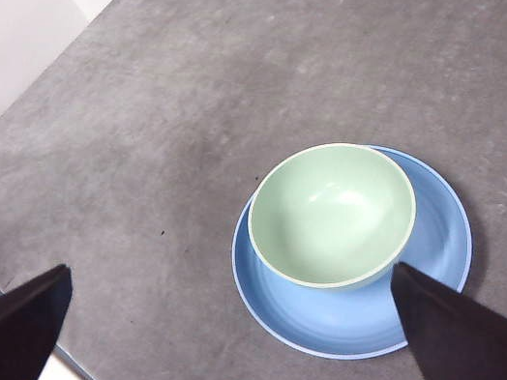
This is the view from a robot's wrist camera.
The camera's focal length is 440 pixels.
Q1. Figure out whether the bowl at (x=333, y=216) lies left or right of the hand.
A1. right

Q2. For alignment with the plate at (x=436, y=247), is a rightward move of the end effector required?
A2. yes

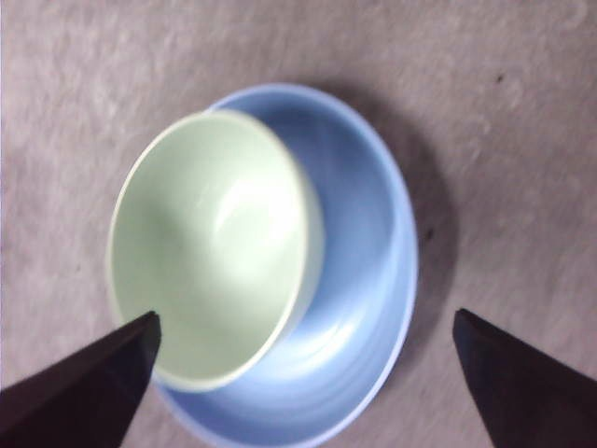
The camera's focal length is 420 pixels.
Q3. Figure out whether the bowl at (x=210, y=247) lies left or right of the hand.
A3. left

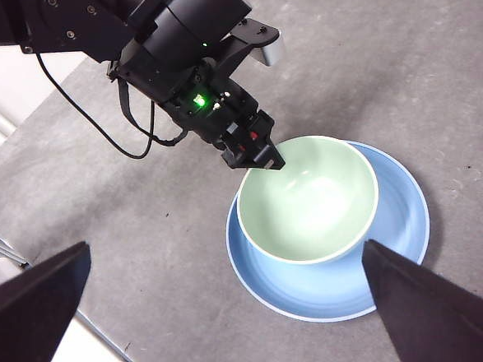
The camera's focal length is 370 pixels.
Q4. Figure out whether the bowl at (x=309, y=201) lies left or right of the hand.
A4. right

